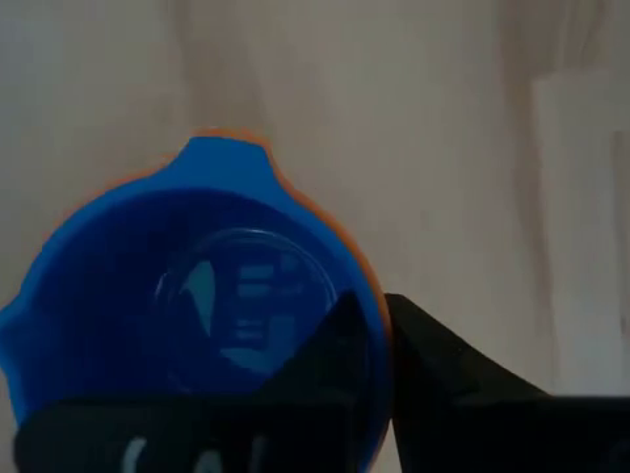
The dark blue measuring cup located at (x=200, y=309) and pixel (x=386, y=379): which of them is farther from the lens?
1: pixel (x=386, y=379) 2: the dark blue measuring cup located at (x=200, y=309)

2

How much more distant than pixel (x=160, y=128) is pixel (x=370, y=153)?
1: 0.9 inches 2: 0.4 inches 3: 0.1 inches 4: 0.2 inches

1

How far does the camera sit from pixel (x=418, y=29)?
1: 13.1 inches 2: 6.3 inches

2

